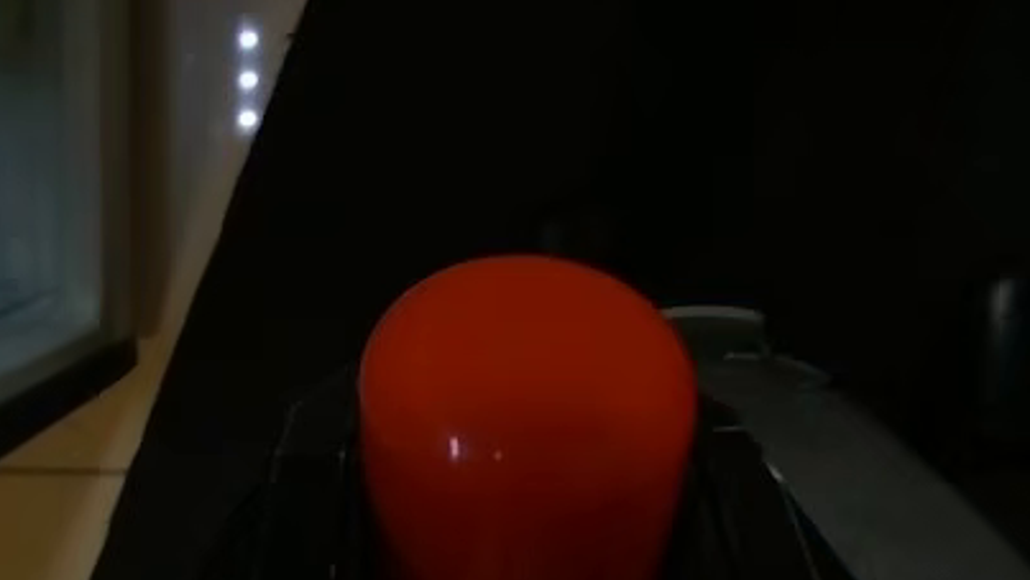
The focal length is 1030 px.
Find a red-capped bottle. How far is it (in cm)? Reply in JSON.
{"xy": [525, 387], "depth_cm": 7.4}
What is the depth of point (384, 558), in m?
0.08
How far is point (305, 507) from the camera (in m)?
0.08
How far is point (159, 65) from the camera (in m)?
0.60
